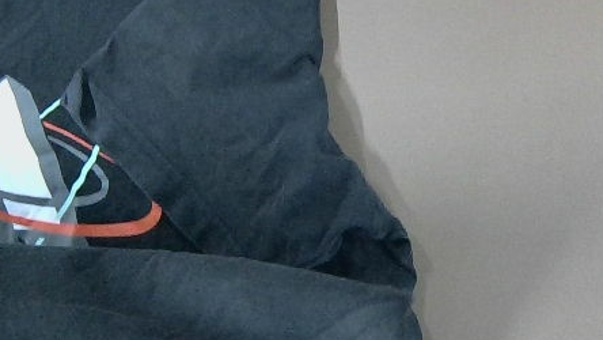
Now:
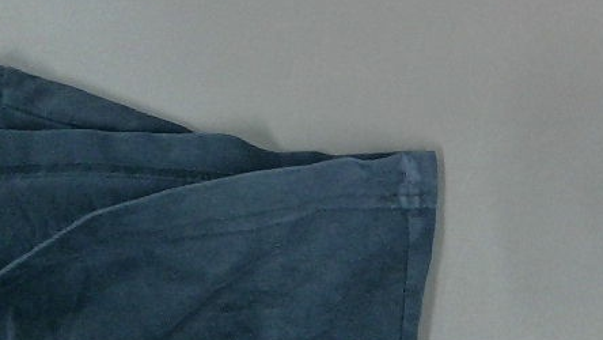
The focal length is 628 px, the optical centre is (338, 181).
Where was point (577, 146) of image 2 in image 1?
out of view
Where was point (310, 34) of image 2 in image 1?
out of view
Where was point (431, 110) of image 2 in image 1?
out of view
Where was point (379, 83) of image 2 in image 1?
out of view
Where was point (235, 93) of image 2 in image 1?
out of view
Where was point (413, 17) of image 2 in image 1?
out of view
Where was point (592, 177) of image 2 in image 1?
out of view
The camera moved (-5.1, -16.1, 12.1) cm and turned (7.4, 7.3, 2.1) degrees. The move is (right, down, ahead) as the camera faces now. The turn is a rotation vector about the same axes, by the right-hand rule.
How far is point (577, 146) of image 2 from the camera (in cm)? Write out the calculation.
Match in image 1: out of view, so can't triangulate
Estimated depth ≈ 26.9 cm
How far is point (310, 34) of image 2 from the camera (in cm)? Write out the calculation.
Match in image 1: out of view, so can't triangulate
Estimated depth ≈ 28.7 cm
